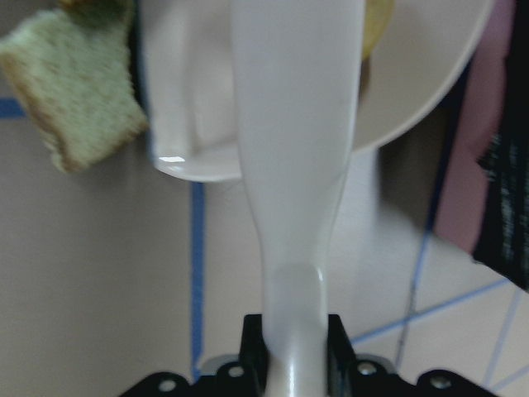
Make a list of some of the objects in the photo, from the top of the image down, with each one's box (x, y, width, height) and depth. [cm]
white plate: [140, 0, 353, 182], 21.7 cm
bread slice: [0, 0, 147, 172], 18.5 cm

